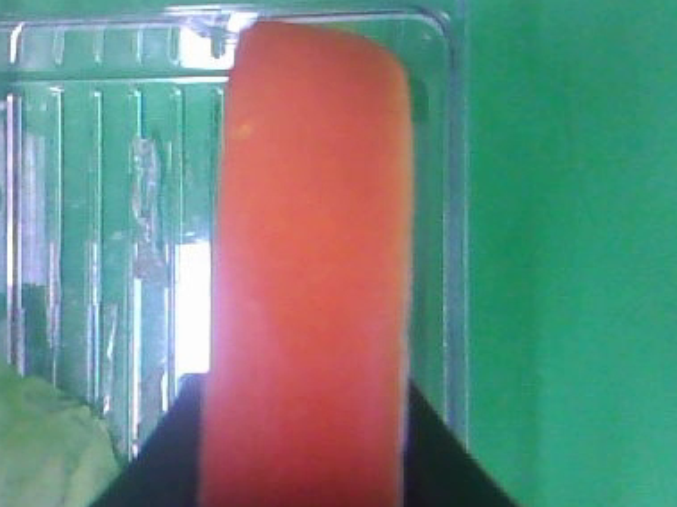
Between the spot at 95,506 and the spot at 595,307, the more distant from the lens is the spot at 595,307.
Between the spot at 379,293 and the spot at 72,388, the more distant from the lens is the spot at 72,388.
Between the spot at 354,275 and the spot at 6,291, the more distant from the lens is the spot at 6,291.
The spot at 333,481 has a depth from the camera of 0.071 m.
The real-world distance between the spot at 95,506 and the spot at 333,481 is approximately 0.026 m.
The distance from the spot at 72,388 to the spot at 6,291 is 0.031 m.
